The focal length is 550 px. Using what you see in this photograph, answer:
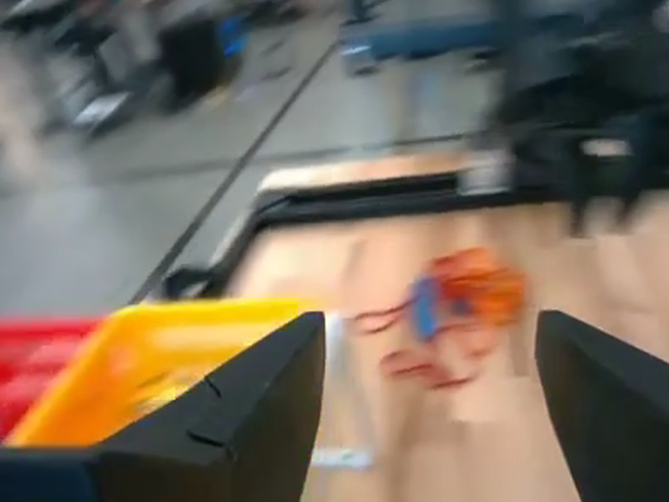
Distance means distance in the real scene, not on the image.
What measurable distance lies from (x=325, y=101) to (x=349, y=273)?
357.0cm

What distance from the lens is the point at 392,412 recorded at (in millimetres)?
454

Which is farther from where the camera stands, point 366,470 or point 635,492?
point 366,470

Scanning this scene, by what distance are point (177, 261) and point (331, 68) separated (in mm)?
2744

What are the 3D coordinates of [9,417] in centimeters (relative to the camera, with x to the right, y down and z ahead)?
(-18.7, 9.6, 33.7)

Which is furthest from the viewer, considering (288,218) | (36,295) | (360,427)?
(36,295)

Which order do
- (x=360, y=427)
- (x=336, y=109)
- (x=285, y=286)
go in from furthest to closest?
(x=336, y=109), (x=285, y=286), (x=360, y=427)

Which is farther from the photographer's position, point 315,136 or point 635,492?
point 315,136

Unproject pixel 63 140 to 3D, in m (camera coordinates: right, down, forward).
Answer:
(-2.200, -0.908, 4.670)

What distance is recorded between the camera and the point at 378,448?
42.7 cm

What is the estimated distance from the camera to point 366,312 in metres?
0.57

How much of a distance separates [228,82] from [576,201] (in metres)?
4.78

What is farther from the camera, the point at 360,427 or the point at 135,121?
the point at 135,121

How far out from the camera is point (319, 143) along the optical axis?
3.39 metres

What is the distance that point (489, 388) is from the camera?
17.58 inches

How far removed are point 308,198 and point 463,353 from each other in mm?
376

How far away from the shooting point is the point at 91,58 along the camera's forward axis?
4904 millimetres

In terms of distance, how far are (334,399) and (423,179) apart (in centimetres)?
36.4

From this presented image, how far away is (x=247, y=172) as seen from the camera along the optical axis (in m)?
3.29

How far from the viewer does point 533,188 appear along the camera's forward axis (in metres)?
0.66

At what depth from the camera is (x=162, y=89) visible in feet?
15.61

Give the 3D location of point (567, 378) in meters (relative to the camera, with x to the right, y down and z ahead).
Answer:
(0.039, 0.021, 0.090)

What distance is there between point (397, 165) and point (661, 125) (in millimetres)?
483
